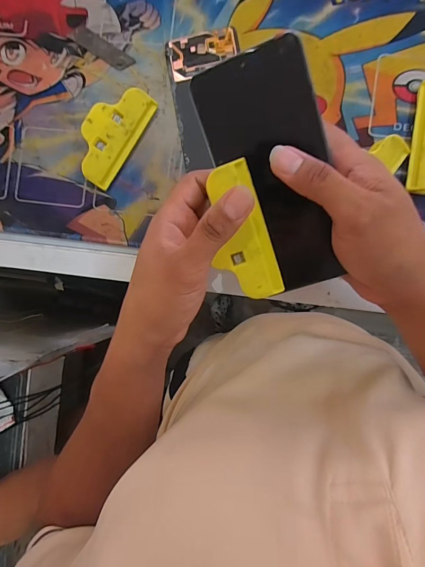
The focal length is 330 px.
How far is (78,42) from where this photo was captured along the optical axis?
0.332 metres

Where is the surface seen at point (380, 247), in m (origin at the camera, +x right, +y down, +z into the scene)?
(0.098, -0.021, 0.193)

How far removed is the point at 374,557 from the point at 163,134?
34.4 centimetres

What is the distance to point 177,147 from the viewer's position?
0.328 metres

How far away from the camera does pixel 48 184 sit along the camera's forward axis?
33.8 centimetres

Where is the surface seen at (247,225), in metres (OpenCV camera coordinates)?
(0.025, -0.041, 0.236)

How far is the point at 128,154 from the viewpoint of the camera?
1.076ft

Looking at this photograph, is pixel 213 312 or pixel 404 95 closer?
pixel 404 95

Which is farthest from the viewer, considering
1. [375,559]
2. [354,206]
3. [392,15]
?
[392,15]

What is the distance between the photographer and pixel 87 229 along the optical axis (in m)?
0.335

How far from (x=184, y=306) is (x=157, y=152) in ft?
0.602

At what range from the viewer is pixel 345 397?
9.32 inches

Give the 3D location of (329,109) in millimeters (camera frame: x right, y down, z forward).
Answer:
(111, -165, 313)

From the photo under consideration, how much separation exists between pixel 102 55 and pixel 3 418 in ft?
2.088

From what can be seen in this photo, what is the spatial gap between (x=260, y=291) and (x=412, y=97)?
9.42 inches

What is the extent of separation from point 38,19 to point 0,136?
4.86 inches

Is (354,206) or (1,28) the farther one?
(1,28)

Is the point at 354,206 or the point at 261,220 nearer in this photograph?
the point at 354,206

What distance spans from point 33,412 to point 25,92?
576mm

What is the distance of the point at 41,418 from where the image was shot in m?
0.673

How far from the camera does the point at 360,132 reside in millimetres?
313

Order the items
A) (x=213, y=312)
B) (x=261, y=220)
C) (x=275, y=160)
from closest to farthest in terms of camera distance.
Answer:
(x=275, y=160) → (x=261, y=220) → (x=213, y=312)

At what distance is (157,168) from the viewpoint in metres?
0.330
